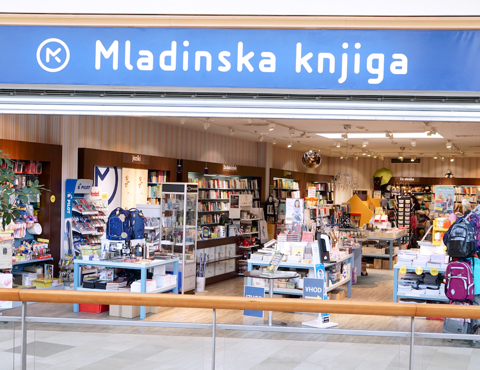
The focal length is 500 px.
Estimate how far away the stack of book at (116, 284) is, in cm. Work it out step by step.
Edge pixels: (105, 286), (130, 286)
True size: about 35.2 cm
Size in pixels = 130 - 105 = 25 px
Depth = focal length * true size / size in pixels = 500 * 35.2 / 25 = 704.0 cm
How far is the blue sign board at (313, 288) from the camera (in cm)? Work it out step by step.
Edge pixels: (314, 278), (314, 299)
True size: about 26.0 cm
Size in pixels = 299 - 278 = 21 px
Depth = focal length * true size / size in pixels = 500 * 26.0 / 21 = 619.0 cm
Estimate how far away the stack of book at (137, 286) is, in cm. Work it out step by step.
Edge pixels: (130, 285), (156, 285)
True size: about 36.8 cm
Size in pixels = 156 - 130 = 26 px
Depth = focal length * true size / size in pixels = 500 * 36.8 / 26 = 707.7 cm
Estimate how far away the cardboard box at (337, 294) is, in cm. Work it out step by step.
Edge pixels: (328, 294), (345, 294)
True size: about 28.1 cm
Size in pixels = 345 - 328 = 17 px
Depth = focal length * true size / size in pixels = 500 * 28.1 / 17 = 826.5 cm
